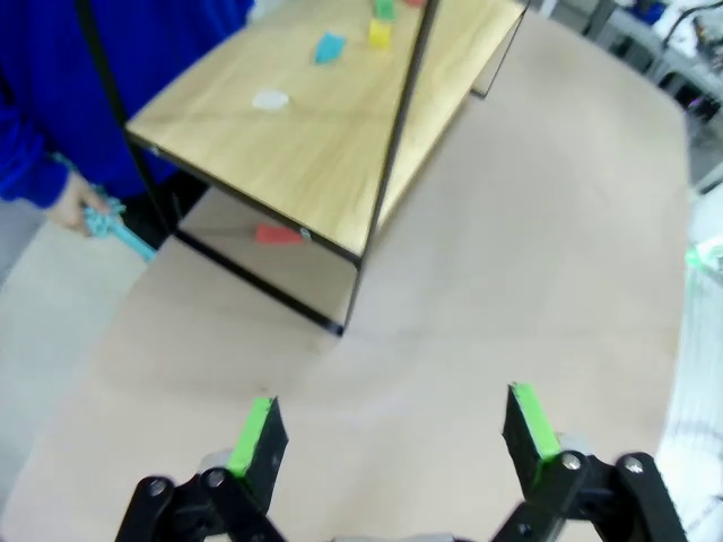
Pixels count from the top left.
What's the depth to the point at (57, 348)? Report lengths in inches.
Close to 44.6 inches.
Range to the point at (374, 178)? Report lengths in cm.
The depth is 25.3 centimetres.
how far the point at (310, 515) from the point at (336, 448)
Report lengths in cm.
Around 6.4 centimetres, point to point.
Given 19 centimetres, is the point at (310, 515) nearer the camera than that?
No
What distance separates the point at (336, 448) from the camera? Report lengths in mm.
It's roughly 335 millimetres from the lens.
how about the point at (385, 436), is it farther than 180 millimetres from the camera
Yes
